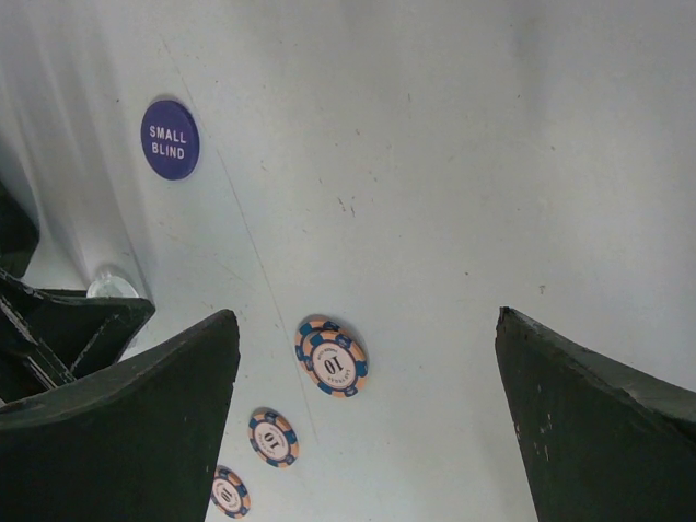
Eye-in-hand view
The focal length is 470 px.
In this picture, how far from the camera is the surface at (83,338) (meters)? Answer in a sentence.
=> The estimated depth of the surface at (83,338) from the camera is 0.290 m.
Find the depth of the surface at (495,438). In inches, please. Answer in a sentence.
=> From the viewpoint of this photo, the surface at (495,438) is 9.2 in away.
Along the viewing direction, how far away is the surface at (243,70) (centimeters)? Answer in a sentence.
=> From where the picture was taken, the surface at (243,70) is about 25.4 cm away.
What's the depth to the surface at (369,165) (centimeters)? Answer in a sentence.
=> The camera sees the surface at (369,165) at a depth of 23.1 cm.
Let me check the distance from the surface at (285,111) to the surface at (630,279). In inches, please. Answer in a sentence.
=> The estimated distance from the surface at (630,279) to the surface at (285,111) is 7.1 in.
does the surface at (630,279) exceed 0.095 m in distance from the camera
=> yep
